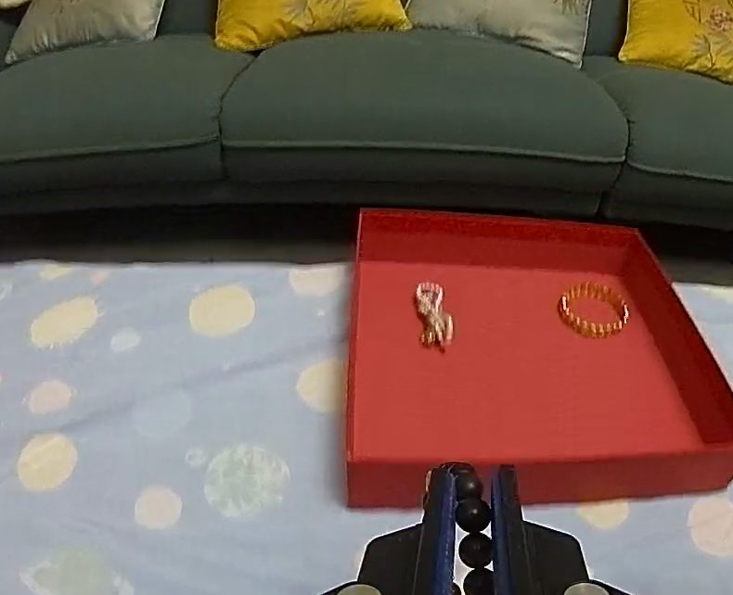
Input: What depth would a depth sensor at the camera report for the point at (35, 360)? Use a full sentence.
Output: The point at (35, 360) appears at a camera distance of 38.4 centimetres.
Input: Which is further off, the point at (257, 589) or the point at (508, 510)? Use a full sentence.
Output: Of the pair the point at (257, 589) and the point at (508, 510), the one farther out is the point at (257, 589).
Input: How much distance separates the camera from the point at (96, 25)? Use a full sentence.
Output: The distance between the lens and the point at (96, 25) is 109.6 centimetres.
Input: What's farther from the viewpoint: the point at (499, 537) or the point at (662, 389)? Use a full sentence.
Output: Of the two, the point at (499, 537) and the point at (662, 389), the farther is the point at (662, 389).
